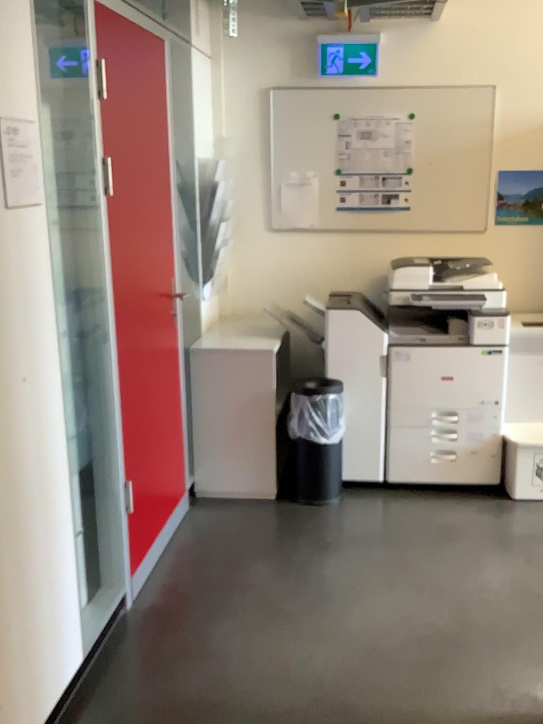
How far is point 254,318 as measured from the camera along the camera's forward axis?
4.80 metres

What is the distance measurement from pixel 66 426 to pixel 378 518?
69.8 inches

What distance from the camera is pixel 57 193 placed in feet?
9.16

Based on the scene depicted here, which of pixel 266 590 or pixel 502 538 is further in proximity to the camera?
pixel 502 538

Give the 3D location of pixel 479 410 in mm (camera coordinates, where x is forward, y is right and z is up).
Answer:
(4292, 1042, -243)

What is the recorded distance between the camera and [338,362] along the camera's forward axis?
430cm

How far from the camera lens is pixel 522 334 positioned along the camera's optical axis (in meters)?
4.32

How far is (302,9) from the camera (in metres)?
4.38

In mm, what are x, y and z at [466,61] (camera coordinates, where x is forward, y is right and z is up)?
(4576, 1024, 1570)

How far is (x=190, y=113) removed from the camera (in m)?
4.15

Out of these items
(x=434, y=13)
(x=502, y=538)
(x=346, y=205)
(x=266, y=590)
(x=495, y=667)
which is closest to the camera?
(x=495, y=667)

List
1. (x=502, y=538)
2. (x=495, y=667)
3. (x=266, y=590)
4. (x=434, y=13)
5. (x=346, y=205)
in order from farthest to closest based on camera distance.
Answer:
(x=346, y=205)
(x=434, y=13)
(x=502, y=538)
(x=266, y=590)
(x=495, y=667)

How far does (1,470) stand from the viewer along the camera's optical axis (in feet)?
7.05

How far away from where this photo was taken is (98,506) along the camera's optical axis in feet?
10.1

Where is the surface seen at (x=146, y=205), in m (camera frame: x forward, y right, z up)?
(3.42, -0.48, 0.60)

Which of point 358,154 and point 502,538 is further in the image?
point 358,154

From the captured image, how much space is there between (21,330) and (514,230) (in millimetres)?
3202

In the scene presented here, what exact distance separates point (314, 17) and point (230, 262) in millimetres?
1341

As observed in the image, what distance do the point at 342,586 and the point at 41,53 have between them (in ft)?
7.10

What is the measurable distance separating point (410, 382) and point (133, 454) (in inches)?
60.0

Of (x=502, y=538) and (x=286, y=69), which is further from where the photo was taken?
(x=286, y=69)

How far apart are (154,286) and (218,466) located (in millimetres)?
1149

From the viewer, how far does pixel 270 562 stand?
3612 millimetres
